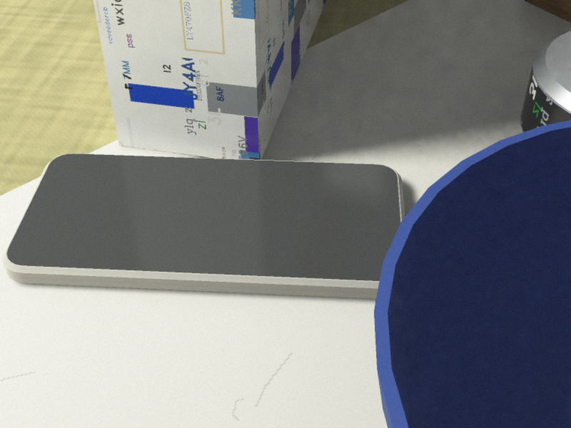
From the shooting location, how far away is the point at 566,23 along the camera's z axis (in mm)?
414

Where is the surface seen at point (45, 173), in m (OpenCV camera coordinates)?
(-0.094, -0.016, 0.303)

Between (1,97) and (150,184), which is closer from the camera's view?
(150,184)

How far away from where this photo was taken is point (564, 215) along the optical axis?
0.236 metres

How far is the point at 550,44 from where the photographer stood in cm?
32.5

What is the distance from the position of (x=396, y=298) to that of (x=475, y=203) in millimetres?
49

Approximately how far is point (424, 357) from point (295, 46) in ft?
0.659

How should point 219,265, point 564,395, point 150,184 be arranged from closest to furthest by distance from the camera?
point 564,395 → point 219,265 → point 150,184

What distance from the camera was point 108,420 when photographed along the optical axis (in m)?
0.227

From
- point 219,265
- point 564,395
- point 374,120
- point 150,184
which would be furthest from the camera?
point 374,120

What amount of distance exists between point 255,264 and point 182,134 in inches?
3.16

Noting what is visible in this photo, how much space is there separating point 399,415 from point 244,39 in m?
0.173

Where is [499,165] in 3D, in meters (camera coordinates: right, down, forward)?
(0.060, -0.014, 0.218)

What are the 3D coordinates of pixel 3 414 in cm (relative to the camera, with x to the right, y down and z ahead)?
(-8.3, 5.9, 22.9)

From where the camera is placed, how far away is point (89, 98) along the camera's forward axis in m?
0.361

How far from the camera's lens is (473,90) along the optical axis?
14.32 inches

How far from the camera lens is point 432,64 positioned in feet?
1.253

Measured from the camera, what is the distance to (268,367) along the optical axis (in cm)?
24.2

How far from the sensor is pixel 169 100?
309 millimetres

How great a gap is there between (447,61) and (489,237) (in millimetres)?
180

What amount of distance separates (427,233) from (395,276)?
0.026 metres

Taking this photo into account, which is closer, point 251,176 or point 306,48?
point 251,176
